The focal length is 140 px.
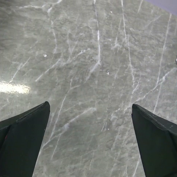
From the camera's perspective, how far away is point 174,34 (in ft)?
1.819

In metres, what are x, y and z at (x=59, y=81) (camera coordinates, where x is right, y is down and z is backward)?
(-0.071, -0.018, -0.362)

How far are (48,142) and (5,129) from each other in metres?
0.280

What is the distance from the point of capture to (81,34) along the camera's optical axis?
1.302ft

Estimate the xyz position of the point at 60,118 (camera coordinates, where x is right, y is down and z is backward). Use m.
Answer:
(-0.068, 0.072, -0.355)

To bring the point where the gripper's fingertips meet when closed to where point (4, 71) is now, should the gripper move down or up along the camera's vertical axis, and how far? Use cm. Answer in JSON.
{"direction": "up", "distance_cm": 5.5}

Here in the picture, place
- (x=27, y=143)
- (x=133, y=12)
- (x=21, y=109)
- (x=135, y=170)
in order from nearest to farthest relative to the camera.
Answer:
(x=27, y=143)
(x=21, y=109)
(x=135, y=170)
(x=133, y=12)

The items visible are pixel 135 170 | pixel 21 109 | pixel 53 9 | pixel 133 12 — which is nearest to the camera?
pixel 21 109

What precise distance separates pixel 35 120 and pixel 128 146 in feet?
1.238

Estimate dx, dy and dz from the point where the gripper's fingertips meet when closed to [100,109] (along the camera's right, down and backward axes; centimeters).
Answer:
(3.2, 3.9, -25.0)

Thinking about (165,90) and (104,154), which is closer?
(104,154)

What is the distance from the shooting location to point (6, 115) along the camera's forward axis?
12.31 inches

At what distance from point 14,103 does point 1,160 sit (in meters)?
0.268

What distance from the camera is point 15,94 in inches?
12.70

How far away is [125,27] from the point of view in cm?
45.9

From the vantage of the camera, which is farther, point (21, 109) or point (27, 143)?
point (21, 109)

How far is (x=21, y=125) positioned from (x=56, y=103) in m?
0.259

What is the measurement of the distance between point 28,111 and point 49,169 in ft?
0.908

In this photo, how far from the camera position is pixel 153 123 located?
0.092m

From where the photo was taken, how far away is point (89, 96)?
389mm

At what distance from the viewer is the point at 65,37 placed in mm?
378

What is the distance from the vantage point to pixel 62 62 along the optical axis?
370mm

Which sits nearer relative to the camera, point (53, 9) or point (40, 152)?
point (40, 152)

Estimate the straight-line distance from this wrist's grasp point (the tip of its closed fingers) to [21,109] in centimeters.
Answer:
23.2

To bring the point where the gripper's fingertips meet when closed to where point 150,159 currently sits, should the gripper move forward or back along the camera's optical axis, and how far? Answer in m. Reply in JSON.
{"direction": "back", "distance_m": 0.052}

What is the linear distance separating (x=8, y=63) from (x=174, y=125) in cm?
33.6

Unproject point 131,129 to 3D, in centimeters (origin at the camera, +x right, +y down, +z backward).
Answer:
(13.3, 12.7, -43.3)
